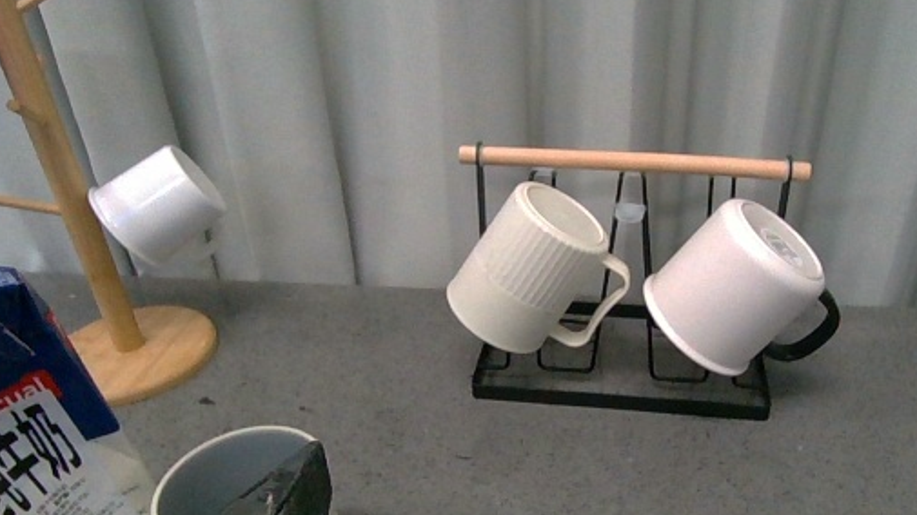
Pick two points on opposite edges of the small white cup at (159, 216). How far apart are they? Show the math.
Real span ≈ 7.8 cm
Edge pixels: (119, 242), (212, 185)
Apparent span = √((212 - 119)² + (242 - 185)²) = 109 px
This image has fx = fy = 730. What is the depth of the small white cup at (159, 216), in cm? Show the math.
Depth = focal length × real span / apparent span = 730 × 7.8 / 109 = 52.2 cm
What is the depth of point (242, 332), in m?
0.64
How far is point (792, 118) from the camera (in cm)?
61.7
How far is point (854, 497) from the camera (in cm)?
47.0
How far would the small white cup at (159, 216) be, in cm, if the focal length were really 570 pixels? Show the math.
Depth = focal length × real span / apparent span = 570 × 7.8 / 109 = 40.8 cm
